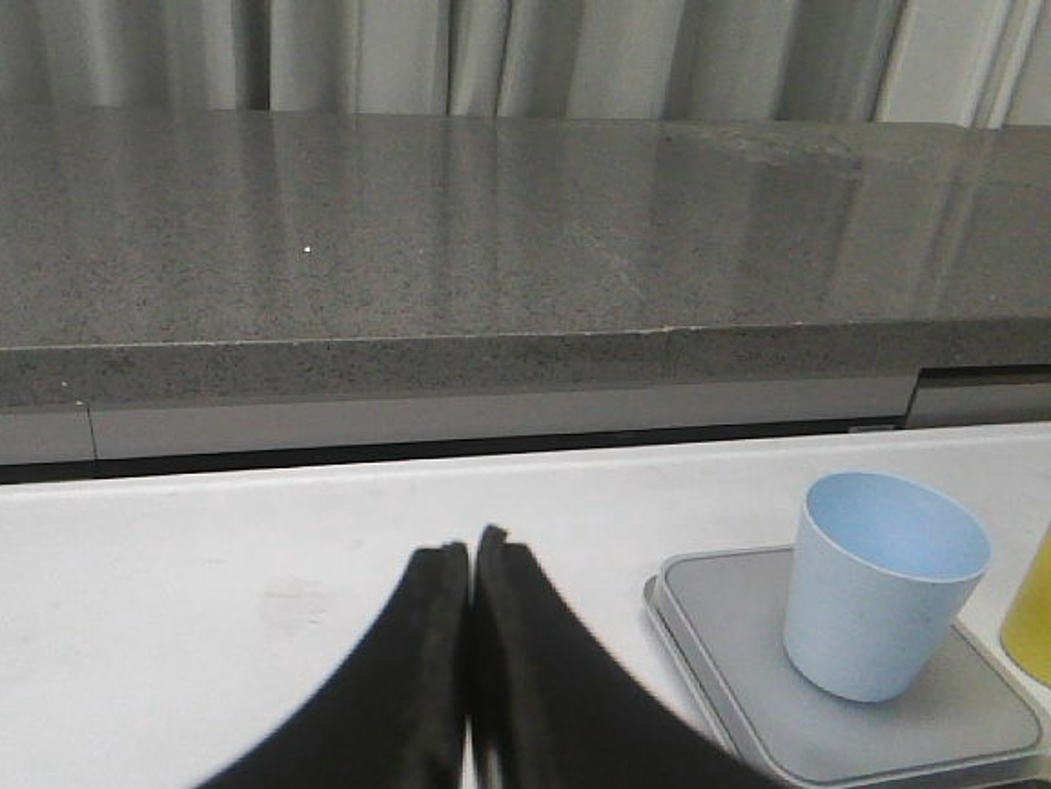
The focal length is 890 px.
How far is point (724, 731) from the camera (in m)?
0.401
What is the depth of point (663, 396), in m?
0.636
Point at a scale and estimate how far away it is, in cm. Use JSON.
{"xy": [938, 766], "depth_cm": 37.4}
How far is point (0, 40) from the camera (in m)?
1.003
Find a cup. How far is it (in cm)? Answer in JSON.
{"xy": [895, 609], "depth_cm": 35.8}
